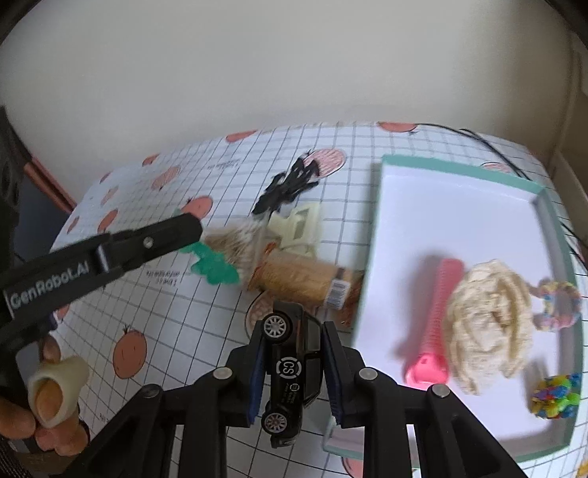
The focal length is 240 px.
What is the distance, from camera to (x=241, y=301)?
0.227m

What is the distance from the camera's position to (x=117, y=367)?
211 millimetres

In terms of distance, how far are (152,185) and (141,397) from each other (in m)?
0.484

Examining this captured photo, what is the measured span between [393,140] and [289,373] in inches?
13.48

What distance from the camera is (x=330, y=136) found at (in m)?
0.362

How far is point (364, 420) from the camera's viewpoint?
6.0cm

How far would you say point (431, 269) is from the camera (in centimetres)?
19.4

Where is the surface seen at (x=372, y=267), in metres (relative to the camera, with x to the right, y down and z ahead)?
(0.071, 0.025, 0.211)

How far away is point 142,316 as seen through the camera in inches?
9.76

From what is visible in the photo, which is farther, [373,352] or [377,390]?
[373,352]

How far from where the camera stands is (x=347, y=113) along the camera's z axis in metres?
0.409

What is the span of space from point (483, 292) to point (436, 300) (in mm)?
41

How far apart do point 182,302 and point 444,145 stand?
41.0cm

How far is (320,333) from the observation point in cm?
11.0

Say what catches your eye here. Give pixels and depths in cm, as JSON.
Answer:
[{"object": "hair roller", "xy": [438, 313], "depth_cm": 14.9}, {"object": "toy car", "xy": [293, 365], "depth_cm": 9.7}, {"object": "tray", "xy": [378, 238], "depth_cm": 22.8}]

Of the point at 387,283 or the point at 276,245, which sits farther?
the point at 276,245

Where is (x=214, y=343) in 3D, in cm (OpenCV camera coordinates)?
(-7.5, 9.8, 20.6)

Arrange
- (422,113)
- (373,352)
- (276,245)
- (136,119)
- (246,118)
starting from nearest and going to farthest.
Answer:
(373,352), (276,245), (422,113), (246,118), (136,119)
